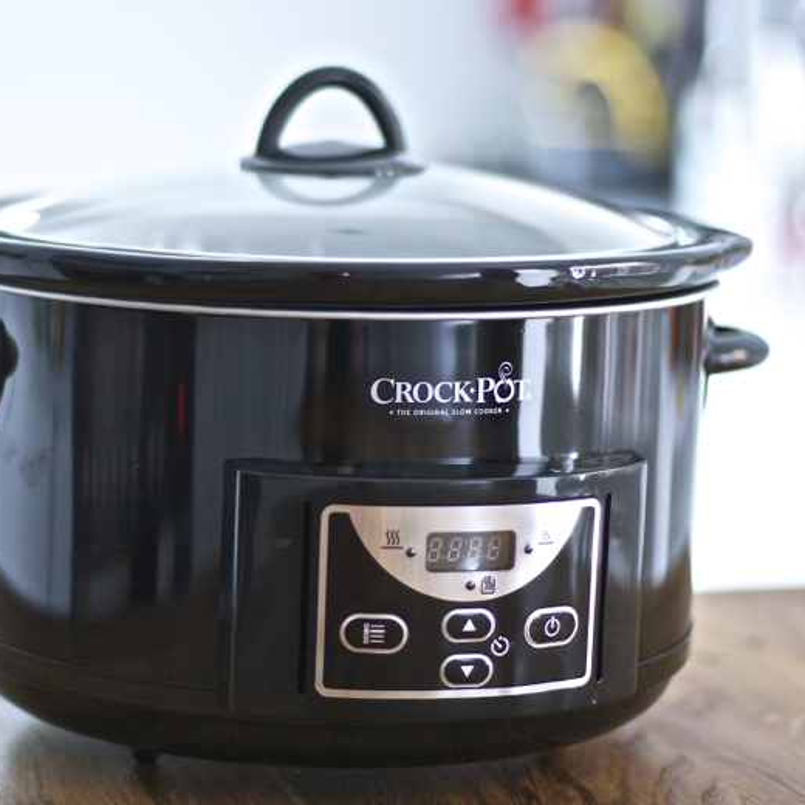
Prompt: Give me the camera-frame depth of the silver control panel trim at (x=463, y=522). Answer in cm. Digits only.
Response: 72

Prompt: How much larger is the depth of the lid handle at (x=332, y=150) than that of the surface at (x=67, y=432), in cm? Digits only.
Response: 11

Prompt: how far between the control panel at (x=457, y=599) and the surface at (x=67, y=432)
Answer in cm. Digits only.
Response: 16

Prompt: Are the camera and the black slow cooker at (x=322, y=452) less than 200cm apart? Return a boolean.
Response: true

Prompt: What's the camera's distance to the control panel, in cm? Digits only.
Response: 73

